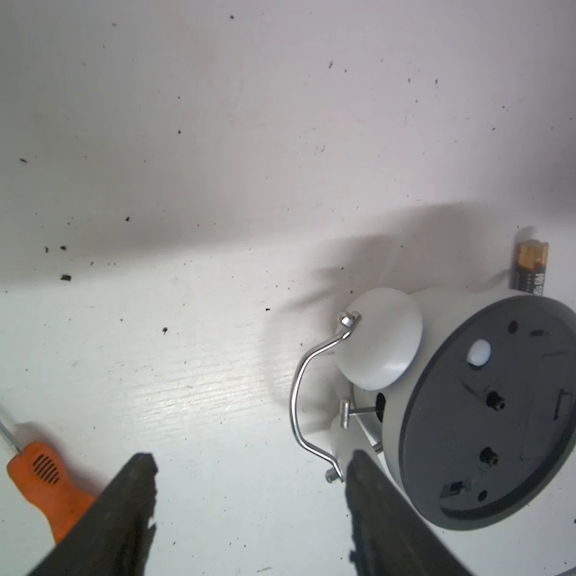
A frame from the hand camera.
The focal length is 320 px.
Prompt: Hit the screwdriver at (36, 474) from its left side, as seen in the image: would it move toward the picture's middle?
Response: Yes.

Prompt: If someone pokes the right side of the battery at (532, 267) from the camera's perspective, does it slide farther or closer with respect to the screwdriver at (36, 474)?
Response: Closer.

